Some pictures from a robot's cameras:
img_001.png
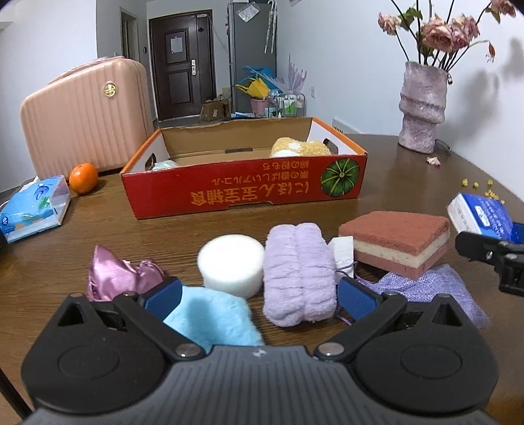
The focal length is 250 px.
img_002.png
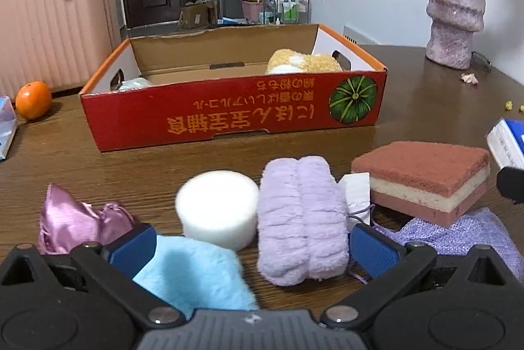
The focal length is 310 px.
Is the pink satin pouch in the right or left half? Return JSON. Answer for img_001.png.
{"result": "left"}
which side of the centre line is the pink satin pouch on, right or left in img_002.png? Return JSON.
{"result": "left"}
